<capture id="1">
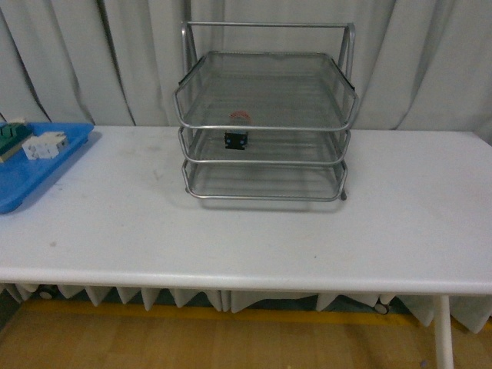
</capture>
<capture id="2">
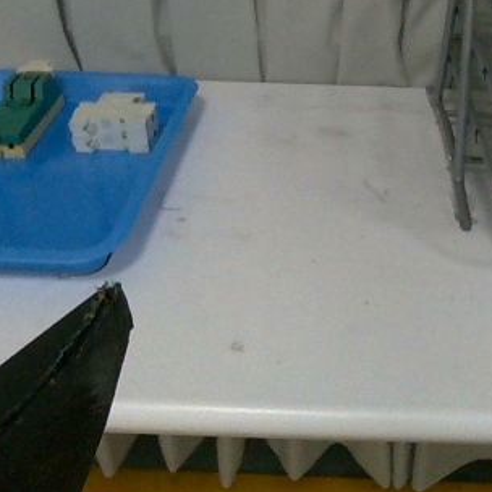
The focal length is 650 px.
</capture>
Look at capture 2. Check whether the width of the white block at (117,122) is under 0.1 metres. Yes
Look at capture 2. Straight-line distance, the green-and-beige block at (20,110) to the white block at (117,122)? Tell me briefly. Looks like 0.107 metres.
